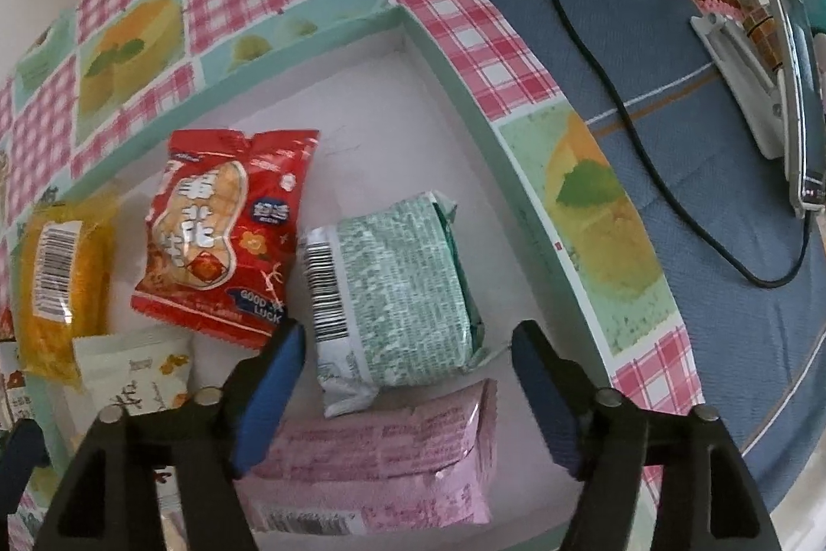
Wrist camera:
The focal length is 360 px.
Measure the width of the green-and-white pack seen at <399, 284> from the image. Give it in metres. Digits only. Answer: 0.051
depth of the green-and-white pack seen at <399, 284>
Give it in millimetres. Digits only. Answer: 112
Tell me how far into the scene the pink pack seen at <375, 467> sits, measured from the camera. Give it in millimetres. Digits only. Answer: 93
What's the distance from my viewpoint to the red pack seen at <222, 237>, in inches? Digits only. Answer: 4.5
